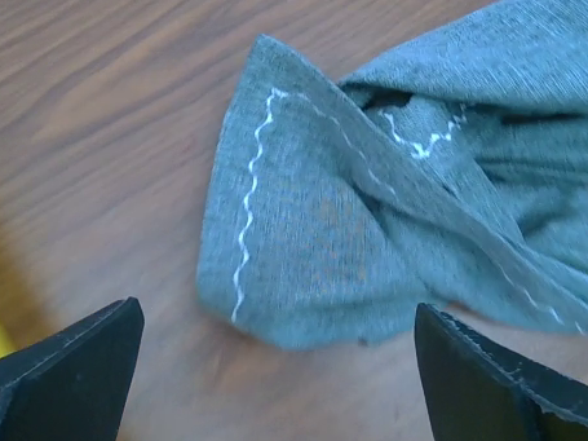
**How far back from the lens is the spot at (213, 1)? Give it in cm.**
It's 30.6 cm away.

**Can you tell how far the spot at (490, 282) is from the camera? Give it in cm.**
Close to 27.0 cm.

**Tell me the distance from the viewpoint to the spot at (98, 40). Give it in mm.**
I'd say 296 mm.

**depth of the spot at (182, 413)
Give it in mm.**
The spot at (182, 413) sits about 278 mm away.

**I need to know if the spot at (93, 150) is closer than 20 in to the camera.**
yep

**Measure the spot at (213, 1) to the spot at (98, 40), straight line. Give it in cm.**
The distance is about 7.2 cm.

